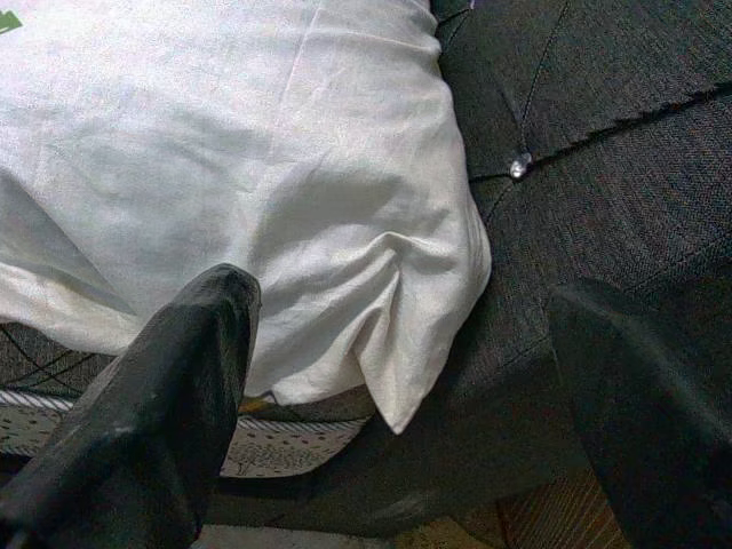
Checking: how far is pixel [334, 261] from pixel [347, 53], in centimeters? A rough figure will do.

Roughly 13 centimeters.

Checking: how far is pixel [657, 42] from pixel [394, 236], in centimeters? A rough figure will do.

Roughly 16 centimeters.

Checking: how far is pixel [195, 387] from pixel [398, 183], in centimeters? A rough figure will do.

Roughly 19 centimeters.

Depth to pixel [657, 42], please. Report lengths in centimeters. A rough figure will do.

23 centimeters or so.

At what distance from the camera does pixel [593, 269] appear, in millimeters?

I'd estimate 231 millimeters.

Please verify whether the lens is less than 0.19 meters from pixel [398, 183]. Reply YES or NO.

NO.

